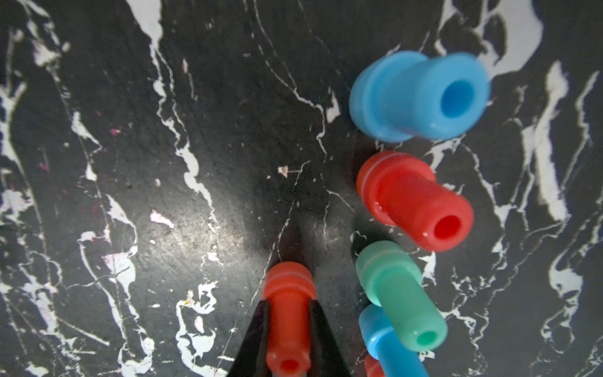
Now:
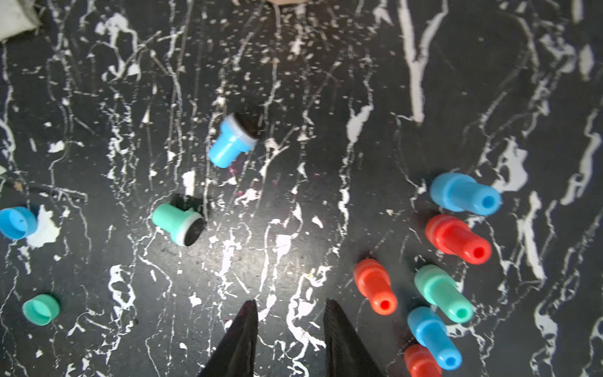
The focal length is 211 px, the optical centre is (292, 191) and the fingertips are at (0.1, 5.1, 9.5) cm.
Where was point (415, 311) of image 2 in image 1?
[366, 311]
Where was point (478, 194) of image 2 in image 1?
[429, 85]
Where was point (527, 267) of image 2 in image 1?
[538, 208]
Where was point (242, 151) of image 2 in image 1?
out of view
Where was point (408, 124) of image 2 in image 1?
out of view
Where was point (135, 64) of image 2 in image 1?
out of view
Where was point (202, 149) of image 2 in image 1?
out of view
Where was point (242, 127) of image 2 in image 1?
out of view
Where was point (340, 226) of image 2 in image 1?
[204, 217]
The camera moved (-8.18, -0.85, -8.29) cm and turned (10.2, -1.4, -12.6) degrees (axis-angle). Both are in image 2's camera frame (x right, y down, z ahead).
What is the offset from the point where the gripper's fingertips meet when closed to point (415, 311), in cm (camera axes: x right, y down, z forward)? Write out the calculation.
In image 1: (366, 311)
Lens distortion: small
Corrected for the turn = (366, 311) rotated by (-10.2, 1.4, 12.6) degrees = (346, 385)
Parallax in y = 385 - 311 = 74 px
Pixels from centre = 385 - 191 = 194 px
Depth = (focal length · move down - pixels from centre · move ahead) / parallax = (211 · (-0.85) - 194 · (-8.29)) / 74 = (-179.35 - (-1608.26)) / 74 = 1428.91 / 74 = 19.3 cm
Right of the camera ≈ 11.3 cm
Down from the camera ≈ 10.3 cm
Offset = (right, down, depth) - fingertips = (11.3, 10.3, 19.3) - (0.1, 5.1, 9.5) = (11.2, 5.2, 9.8) cm
Is that point where the fingertips would close? no
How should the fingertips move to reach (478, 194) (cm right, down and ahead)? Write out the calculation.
In image 1: (429, 85)
Lens distortion: small
Corrected for the turn = (429, 85) rotated by (-10.2, 1.4, 12.6) degrees = (443, 158)
Parallax in y = 158 - 194 = -36 px
Pixels from centre = 158 - 191 = -33 px
Depth = (focal length · move down - pixels from centre · move ahead) / parallax = (211 · (-0.85) - (-33) · (-8.29)) / (-36) = (-179.35 - 273.57) / (-36) = -452.92 / (-36) = 12.6 cm
Right of the camera = (x - centre x) · depth / focal length = (478 - 292) · 12.6 / 211 = 11.1 cm
Down from the camera = (y - centre y) · depth / focal length = (194 - 191) · 12.6 / 211 = 0.2 cm
Offset = (right, down, depth) - fingertips = (11.1, 0.2, 12.6) - (0.1, 5.1, 9.5) = (11.0, -4.9, 3.1) cm
Is that point where the fingertips would close? no
